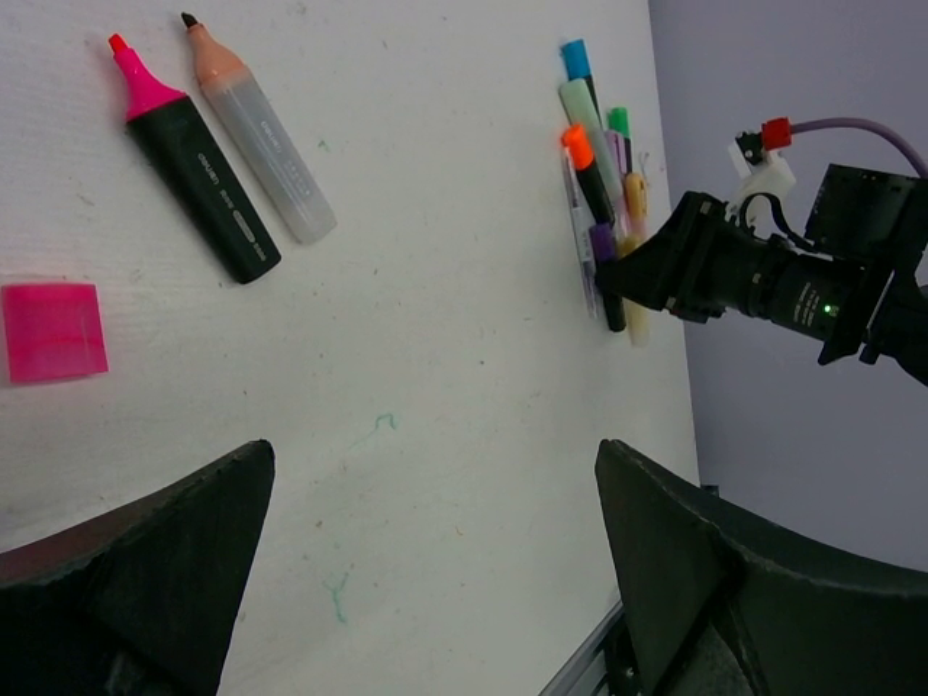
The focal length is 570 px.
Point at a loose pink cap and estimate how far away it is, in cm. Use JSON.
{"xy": [54, 331], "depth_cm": 17.7}
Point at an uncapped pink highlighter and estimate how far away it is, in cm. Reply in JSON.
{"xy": [196, 181], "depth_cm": 21.8}
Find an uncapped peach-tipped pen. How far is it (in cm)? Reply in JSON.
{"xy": [261, 138], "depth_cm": 24.3}
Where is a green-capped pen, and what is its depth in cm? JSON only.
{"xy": [618, 121], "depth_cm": 58.9}
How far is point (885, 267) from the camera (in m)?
0.364
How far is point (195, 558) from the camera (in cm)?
10.1
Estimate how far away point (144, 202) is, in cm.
21.4
